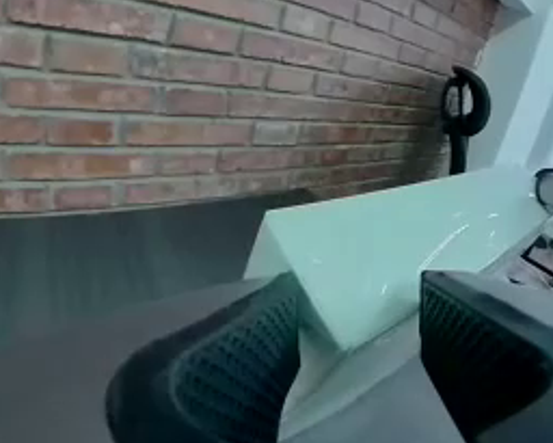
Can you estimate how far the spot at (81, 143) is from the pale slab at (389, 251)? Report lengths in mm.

534 millimetres.

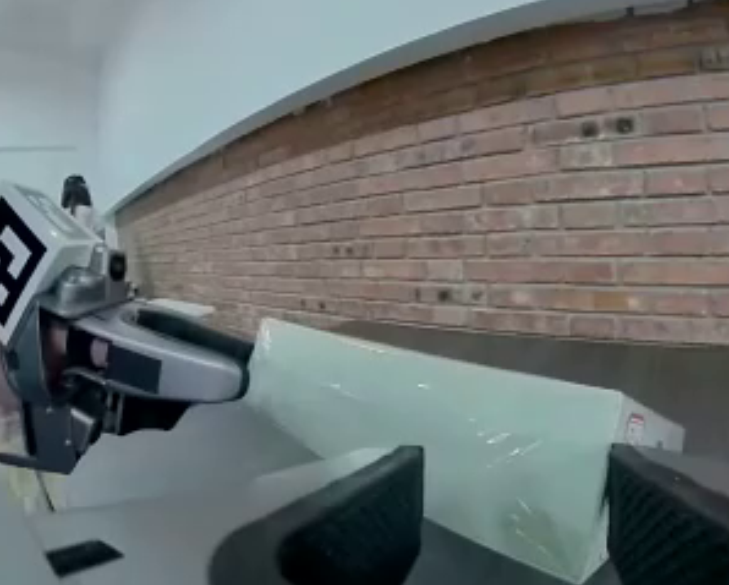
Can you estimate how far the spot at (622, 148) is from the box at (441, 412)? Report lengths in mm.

688 millimetres.

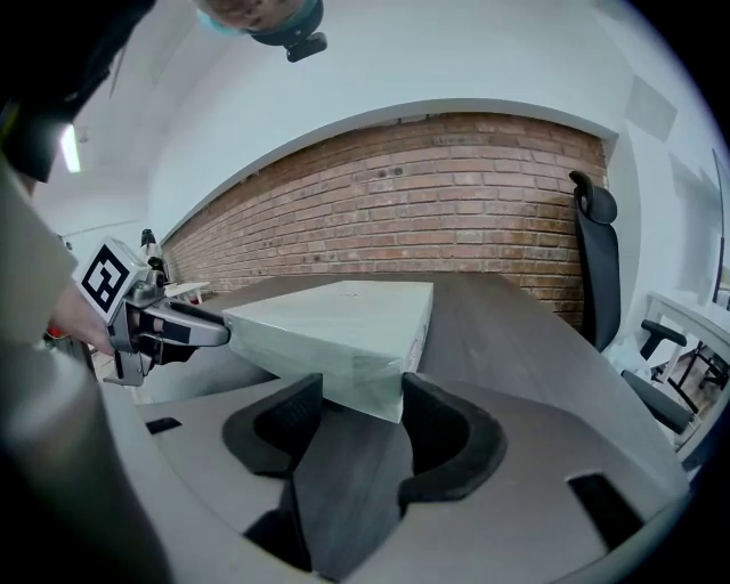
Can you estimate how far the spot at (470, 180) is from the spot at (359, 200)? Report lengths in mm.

478 millimetres.

